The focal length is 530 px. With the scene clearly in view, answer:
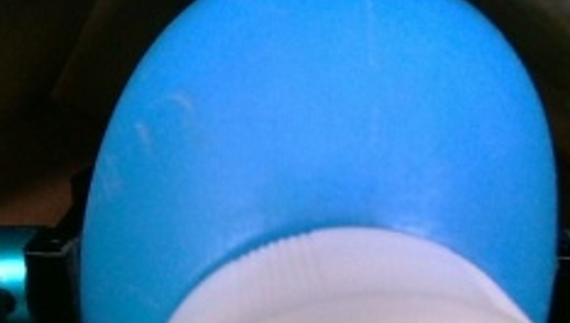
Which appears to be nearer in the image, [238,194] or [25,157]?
[238,194]

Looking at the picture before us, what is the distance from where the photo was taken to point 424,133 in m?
0.08

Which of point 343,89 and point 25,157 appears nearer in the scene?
point 343,89

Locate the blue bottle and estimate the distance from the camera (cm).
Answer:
(316,138), 7.3 cm

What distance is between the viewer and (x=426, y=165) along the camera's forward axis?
0.08 metres

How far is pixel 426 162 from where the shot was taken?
0.08 metres

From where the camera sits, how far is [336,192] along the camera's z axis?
0.237 feet

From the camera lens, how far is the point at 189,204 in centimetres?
7.5

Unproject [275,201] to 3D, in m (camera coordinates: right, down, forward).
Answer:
(-0.002, 0.006, 0.072)

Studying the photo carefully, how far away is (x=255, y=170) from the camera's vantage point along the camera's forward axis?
73mm

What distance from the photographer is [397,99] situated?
0.08m

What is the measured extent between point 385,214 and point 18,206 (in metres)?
0.14

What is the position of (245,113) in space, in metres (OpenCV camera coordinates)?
(-0.006, -0.007, 0.075)

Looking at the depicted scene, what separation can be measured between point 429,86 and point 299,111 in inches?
0.76

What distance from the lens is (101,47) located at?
0.20 meters
